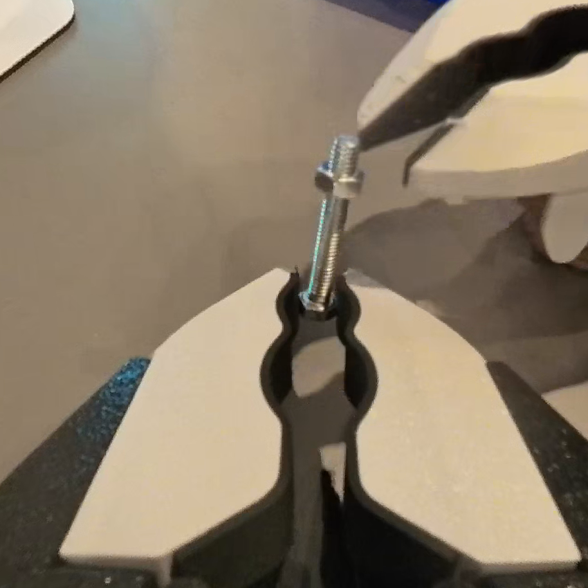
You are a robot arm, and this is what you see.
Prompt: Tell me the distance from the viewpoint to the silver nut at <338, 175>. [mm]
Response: 108 mm

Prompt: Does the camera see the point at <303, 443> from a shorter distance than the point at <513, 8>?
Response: Nope

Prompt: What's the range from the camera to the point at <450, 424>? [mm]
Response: 81 mm

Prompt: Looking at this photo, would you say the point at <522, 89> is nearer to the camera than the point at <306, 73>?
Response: Yep

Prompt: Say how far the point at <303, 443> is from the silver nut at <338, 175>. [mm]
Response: 92 mm

